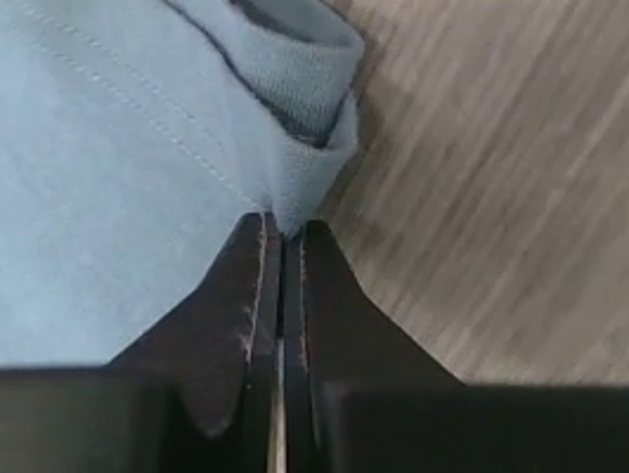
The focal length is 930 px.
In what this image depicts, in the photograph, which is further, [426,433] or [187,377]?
[187,377]

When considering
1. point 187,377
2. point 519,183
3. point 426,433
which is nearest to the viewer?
point 426,433

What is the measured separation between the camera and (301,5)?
15.1 cm

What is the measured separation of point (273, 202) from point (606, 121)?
0.059 metres

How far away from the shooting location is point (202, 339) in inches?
3.77

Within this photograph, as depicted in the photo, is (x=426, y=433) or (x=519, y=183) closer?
(x=426, y=433)

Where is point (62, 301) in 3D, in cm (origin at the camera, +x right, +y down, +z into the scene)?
(-5.4, 1.4, 20.0)

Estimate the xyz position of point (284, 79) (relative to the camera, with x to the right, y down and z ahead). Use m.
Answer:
(-0.005, -0.026, 0.153)

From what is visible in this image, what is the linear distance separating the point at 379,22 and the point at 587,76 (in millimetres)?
34

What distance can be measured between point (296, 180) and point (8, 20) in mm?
78

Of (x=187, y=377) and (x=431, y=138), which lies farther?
(x=431, y=138)

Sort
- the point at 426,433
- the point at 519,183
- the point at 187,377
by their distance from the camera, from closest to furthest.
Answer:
1. the point at 426,433
2. the point at 187,377
3. the point at 519,183

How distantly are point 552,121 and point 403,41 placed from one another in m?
0.027

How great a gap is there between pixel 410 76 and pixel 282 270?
0.137ft

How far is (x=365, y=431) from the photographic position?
0.118ft

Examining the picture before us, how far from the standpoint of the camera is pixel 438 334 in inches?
6.07

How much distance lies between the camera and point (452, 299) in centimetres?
15.1

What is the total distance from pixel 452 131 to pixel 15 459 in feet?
0.385

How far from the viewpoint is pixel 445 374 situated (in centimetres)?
8.7

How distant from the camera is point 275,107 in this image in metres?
0.156

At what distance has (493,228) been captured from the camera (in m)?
0.145

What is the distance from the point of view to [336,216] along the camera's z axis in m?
0.160

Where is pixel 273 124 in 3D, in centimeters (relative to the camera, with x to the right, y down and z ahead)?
(-0.7, -1.9, 15.5)
